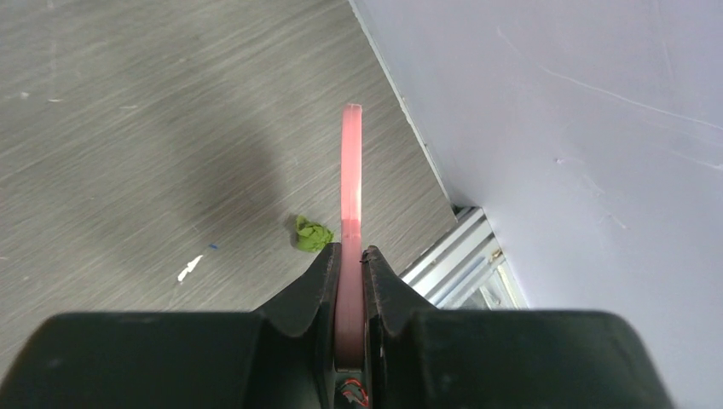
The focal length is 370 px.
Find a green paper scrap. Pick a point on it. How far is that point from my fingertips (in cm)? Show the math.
Where the fingertips would meet: pixel (349, 253), depth: about 14.9 cm
Green paper scrap: pixel (315, 236), depth: about 35.8 cm
Forward = object depth - fingertip depth = 35.8 - 14.9 = 20.9 cm
Right of the fingertips: about -3.8 cm
Down from the fingertips: about 0.8 cm
Distance = sqrt(forward^2 + right^2 + down^2) = sqrt(20.9^2 + (-3.8)^2 + 0.8^2) = 21.3 cm
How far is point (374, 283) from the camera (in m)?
0.100
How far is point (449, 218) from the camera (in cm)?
46.9
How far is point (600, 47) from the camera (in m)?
0.262
